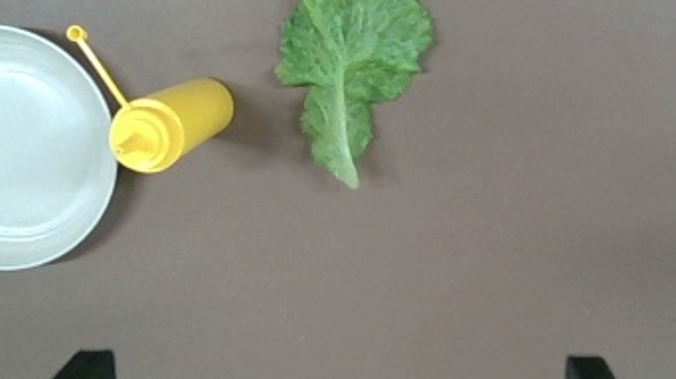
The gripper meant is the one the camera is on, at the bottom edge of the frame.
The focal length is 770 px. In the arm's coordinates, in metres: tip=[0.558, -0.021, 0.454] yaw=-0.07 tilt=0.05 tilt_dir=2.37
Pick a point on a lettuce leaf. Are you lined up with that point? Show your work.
Lettuce leaf: at (352, 58)
Spot straight below the gripper: (400, 122)
Error right in the image ~ -0.036 m
Error up in the image ~ 0.053 m
Image right, in the arm's axes = (cos(yaw), sin(yaw)) = (cos(-0.07), sin(-0.07)) = (0.998, -0.070)
Image up, in the arm's axes = (-sin(yaw), cos(yaw)) = (0.070, 0.998)
Move = error right * image right + error up * image up = -0.036 * (0.998, -0.070) + 0.053 * (0.070, 0.998) = (-0.032, 0.055) m
Target = tip + move = (0.558, -0.021) + (-0.032, 0.055) = (0.526, 0.034) m
Distance to move = sqrt((-0.032)**2 + 0.055**2) = 0.064 m
Lined up (within 0.02 m)? 0.064 >= 0.02, so no
